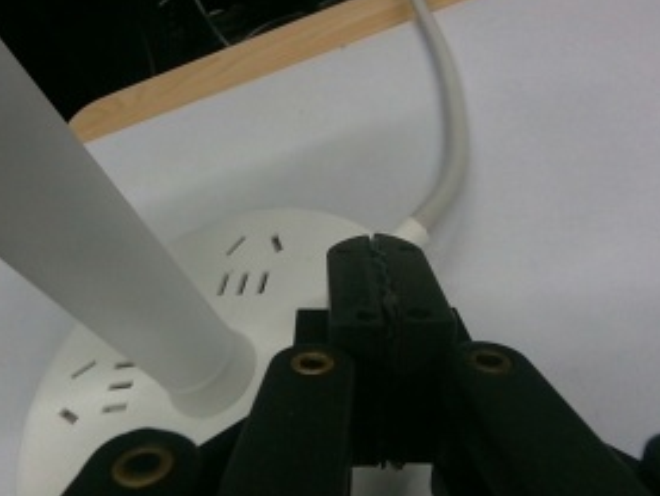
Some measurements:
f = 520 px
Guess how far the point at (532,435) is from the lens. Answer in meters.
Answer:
about 0.053 m
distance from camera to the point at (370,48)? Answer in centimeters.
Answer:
about 27.0 cm
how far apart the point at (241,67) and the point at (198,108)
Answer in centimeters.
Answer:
about 6.1 cm
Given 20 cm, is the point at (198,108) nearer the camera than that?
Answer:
no
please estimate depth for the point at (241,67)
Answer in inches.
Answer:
about 13.0 in
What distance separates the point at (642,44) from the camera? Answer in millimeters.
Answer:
about 208 mm
